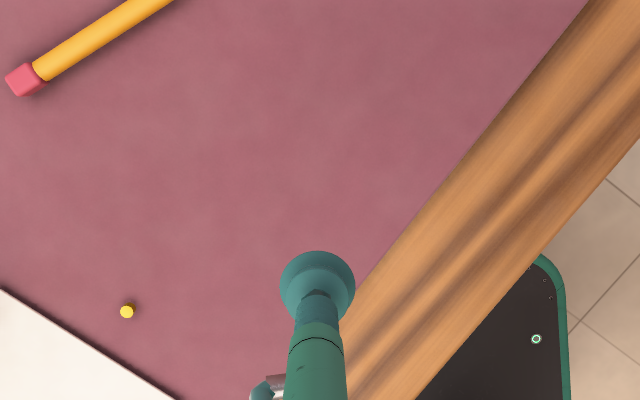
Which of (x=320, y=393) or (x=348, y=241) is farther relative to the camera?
(x=348, y=241)

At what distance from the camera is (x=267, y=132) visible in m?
0.46

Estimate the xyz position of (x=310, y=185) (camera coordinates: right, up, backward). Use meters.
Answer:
(-0.008, 0.013, -0.466)

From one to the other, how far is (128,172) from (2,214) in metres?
0.12

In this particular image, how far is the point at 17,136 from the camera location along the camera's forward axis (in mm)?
455

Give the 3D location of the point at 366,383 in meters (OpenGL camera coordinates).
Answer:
(0.045, -0.179, -0.516)

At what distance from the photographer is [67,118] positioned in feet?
1.48

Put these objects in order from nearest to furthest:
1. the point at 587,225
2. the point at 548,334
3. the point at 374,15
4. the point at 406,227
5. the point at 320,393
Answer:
1. the point at 320,393
2. the point at 374,15
3. the point at 406,227
4. the point at 548,334
5. the point at 587,225

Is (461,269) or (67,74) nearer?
(67,74)

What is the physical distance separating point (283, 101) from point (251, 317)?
20.1 centimetres

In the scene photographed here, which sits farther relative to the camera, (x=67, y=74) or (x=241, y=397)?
(x=241, y=397)

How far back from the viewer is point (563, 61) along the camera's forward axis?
0.45 m

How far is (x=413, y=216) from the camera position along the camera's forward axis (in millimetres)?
473

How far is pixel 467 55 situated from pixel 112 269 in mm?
366

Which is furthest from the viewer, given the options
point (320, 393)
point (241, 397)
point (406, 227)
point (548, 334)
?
point (548, 334)

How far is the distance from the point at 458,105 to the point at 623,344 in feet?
3.82

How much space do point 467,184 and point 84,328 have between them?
14.88 inches

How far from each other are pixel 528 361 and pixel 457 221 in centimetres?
69.2

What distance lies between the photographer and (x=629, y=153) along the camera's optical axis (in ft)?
4.00

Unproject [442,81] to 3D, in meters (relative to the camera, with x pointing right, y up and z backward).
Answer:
(0.104, 0.101, -0.449)

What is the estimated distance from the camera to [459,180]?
475 millimetres

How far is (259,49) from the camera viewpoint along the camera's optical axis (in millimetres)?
442

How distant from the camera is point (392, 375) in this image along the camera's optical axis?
51.4 cm
